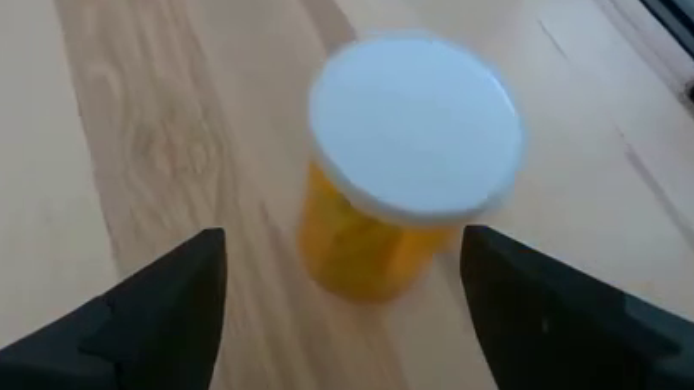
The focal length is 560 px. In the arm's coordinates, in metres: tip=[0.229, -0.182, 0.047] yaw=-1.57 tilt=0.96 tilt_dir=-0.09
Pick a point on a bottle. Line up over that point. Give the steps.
Bottle: at (412, 135)
Where the gripper would land: (308, 342)
Offset right in the image: about 0.013 m
Offset up in the image: about 0.025 m
Image right, in the arm's axes = (cos(yaw), sin(yaw)) = (cos(-1.57), sin(-1.57)) = (0.001, -1.000)
Image up, in the arm's axes = (-sin(yaw), cos(yaw)) = (1.000, 0.001)
Move = offset right * image right + offset up * image up = 0.013 * (0.001, -1.000) + 0.025 * (1.000, 0.001) = (0.025, -0.013) m
Goal = tip + move = (0.229, -0.182) + (0.025, -0.013) = (0.254, -0.195) m
Distance to move = sqrt(0.025^2 + (-0.013)^2) = 0.028 m
Lined up before moving (within 0.02 m)? 0.028 >= 0.02, so no
